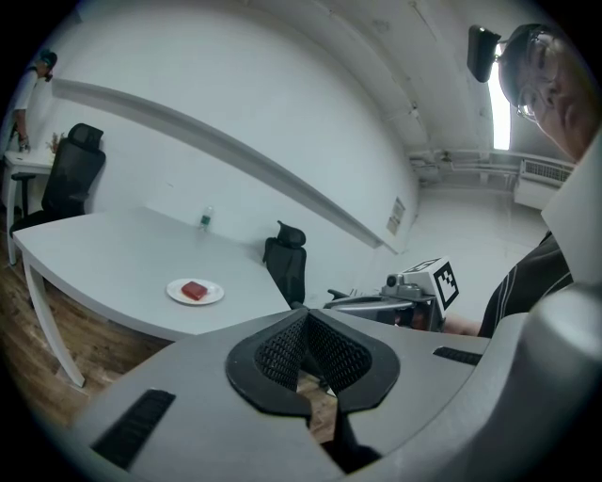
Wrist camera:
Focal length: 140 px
Euclidean distance the plate @ 213,293 to the spot at 321,204 (millimetres): 1289
the plate @ 213,293 or the spot at 213,151 in front: plate @ 213,293
true distance the spot at 356,173 to the spot at 240,177 (millimetres): 1172
dist the spot at 213,151 to the spot at 390,253 (millimetres): 2793
